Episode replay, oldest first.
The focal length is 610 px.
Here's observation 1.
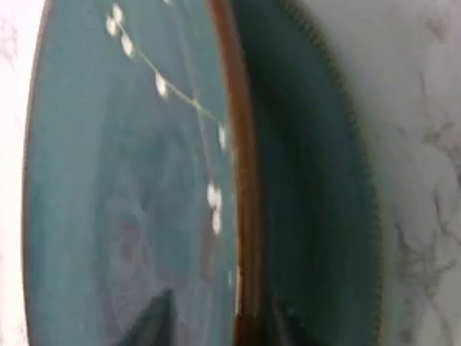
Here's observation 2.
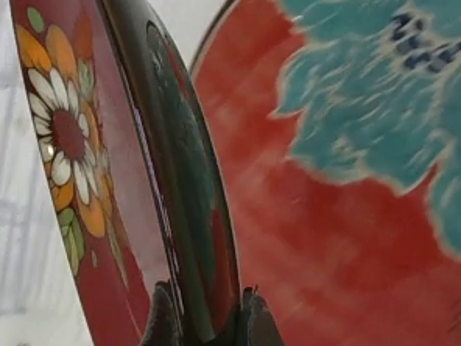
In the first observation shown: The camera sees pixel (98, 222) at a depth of 25.2 cm.
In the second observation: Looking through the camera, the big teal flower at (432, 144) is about 26.3 cm away.
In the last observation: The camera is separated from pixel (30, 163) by 46.7 cm.
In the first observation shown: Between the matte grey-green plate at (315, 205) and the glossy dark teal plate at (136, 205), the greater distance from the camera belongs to the glossy dark teal plate.
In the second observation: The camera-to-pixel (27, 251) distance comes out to 45.0 cm.
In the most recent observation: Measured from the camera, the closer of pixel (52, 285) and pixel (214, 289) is pixel (214, 289).
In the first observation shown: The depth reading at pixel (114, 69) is 23.5 cm.
